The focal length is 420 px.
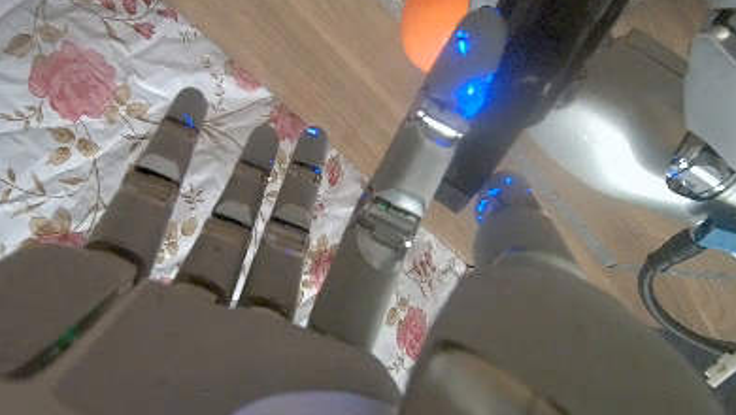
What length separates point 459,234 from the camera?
0.731m

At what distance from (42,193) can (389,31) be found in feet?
1.274

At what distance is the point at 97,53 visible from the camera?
0.435 metres

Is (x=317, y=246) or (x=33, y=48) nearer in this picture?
(x=33, y=48)

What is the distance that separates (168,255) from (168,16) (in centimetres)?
27.0

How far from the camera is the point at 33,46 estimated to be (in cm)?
39.5

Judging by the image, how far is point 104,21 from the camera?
1.446ft

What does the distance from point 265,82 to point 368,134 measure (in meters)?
0.154

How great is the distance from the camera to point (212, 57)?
1.715ft

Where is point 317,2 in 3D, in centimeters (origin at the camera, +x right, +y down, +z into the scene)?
(-5.0, -18.1, 40.2)

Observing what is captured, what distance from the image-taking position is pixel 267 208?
56.0cm

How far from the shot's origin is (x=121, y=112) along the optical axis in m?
0.455

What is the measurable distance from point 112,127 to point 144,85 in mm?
60

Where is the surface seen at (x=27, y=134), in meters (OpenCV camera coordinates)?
(-0.354, -0.070, 0.392)

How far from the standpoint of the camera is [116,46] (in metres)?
0.447

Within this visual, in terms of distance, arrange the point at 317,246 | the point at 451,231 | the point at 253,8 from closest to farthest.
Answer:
1. the point at 253,8
2. the point at 317,246
3. the point at 451,231

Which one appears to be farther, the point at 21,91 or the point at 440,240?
the point at 440,240

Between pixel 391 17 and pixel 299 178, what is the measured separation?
0.913 ft

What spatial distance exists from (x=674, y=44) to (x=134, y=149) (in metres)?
0.504

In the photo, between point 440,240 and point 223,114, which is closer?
point 223,114

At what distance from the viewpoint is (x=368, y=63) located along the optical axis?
0.449 metres

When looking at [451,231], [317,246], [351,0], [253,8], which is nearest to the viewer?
[351,0]

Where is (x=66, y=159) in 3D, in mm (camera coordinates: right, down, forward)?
(-329, -49, 418)
